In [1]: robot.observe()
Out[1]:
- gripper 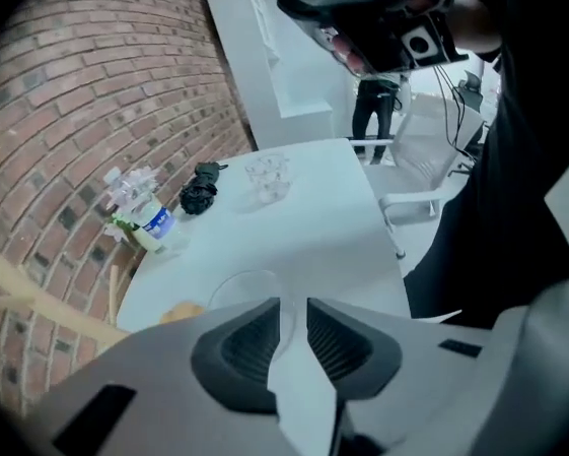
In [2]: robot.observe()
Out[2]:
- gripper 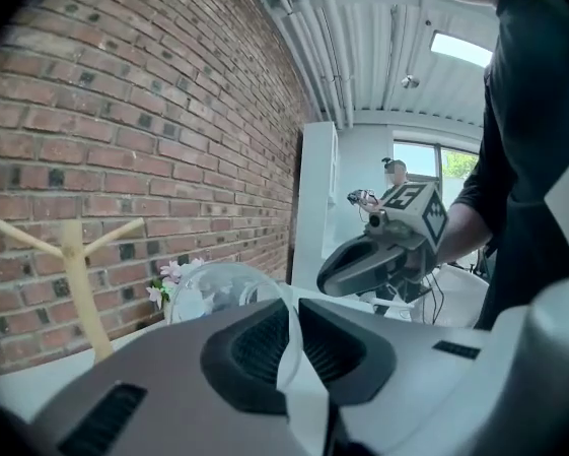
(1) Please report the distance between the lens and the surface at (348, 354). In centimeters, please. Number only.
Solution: 6.1
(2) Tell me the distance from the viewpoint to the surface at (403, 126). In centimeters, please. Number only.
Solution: 190.2
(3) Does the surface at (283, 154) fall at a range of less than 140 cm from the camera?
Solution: yes
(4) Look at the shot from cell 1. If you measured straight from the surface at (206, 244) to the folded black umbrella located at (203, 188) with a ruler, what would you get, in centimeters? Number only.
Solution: 16.5
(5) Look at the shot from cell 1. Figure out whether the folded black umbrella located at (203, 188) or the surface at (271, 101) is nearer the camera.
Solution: folded black umbrella located at (203, 188)
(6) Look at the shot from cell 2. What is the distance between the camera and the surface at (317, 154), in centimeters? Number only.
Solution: 120.1
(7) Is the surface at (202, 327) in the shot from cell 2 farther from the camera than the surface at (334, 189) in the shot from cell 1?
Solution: no
